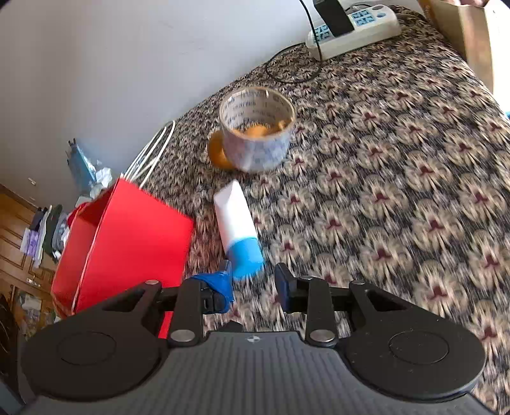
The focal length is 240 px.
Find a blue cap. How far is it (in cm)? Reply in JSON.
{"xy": [245, 254], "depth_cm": 21.5}
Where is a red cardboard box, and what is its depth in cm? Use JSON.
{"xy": [126, 239], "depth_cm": 24.1}
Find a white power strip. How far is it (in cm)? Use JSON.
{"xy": [376, 23], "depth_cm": 23.4}
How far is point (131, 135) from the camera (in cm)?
73.5
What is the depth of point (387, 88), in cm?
21.8
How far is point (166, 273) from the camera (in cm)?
27.7
